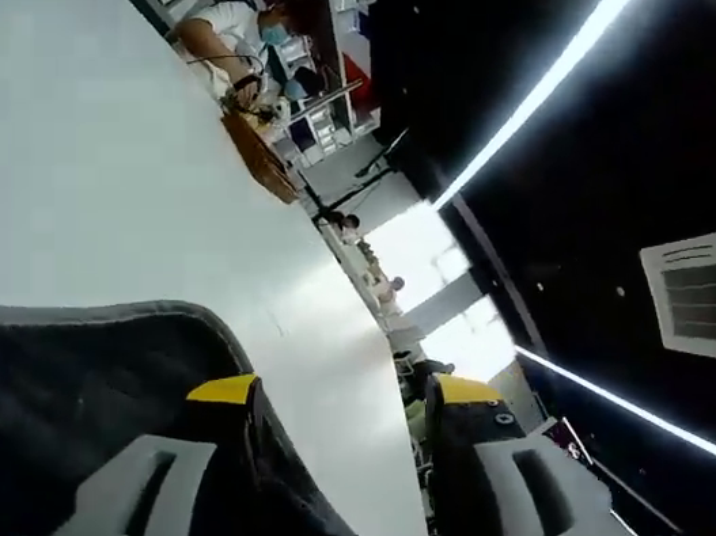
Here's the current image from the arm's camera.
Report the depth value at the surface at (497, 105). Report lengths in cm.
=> Somewhere near 254.8 centimeters.
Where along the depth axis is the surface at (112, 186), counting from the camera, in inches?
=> The camera is 5.9 inches from the surface at (112, 186).
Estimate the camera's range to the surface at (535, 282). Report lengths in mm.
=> Somewhere near 4196 millimeters.
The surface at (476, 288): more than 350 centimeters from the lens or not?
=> yes
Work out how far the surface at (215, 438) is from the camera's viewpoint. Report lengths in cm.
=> Close to 6.2 centimeters.
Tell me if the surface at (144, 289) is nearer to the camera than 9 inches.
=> yes
